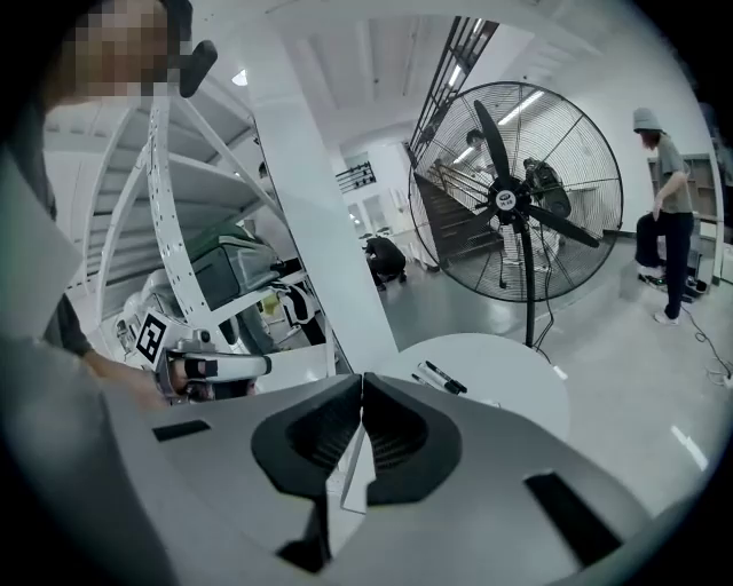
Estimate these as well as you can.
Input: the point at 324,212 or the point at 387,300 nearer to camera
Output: The point at 324,212 is the nearer one.
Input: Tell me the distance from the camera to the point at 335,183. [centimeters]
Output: 59.1 cm.
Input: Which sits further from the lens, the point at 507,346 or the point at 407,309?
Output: The point at 407,309 sits farther back.
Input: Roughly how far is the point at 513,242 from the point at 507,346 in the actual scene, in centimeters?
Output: My estimate is 39.6 cm.
